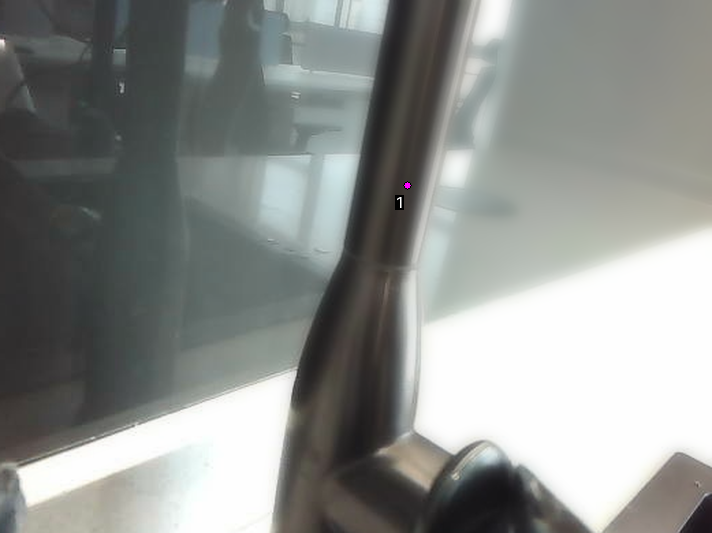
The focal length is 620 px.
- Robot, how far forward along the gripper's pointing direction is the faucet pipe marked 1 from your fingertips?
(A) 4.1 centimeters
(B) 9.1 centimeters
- (B)
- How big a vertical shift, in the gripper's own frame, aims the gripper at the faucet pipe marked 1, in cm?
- 1.1 centimeters up
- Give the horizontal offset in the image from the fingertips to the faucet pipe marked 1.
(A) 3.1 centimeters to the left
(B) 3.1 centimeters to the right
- (B)
